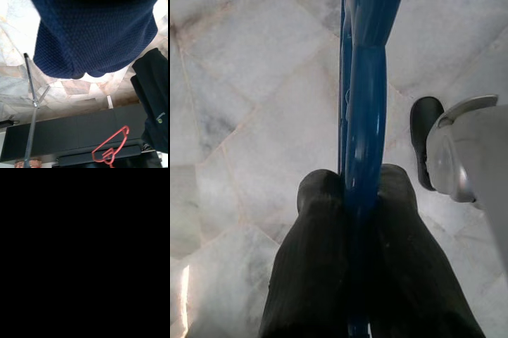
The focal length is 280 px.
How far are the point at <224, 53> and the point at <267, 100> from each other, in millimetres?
136 mm

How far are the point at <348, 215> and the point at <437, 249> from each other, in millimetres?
22 mm

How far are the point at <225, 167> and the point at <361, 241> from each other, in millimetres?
647 mm

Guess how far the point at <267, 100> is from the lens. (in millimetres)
613 mm

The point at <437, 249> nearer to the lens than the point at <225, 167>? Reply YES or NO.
YES

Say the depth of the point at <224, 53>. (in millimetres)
606 mm

